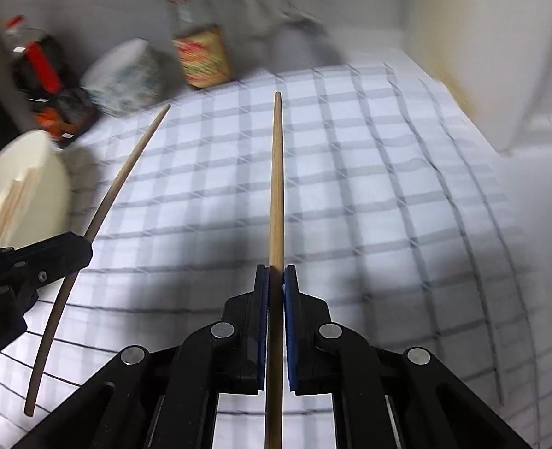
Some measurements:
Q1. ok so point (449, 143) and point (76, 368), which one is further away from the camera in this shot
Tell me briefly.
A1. Point (449, 143) is the more distant one.

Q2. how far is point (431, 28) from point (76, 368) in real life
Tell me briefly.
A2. Straight line: 58.1 cm.

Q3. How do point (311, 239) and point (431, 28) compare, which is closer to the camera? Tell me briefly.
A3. point (311, 239)

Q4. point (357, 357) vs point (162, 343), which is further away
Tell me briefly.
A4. Looks like point (162, 343).

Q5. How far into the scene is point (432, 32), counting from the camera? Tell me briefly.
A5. It's about 28.7 cm away.

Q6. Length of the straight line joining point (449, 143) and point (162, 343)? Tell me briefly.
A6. roughly 34.2 cm

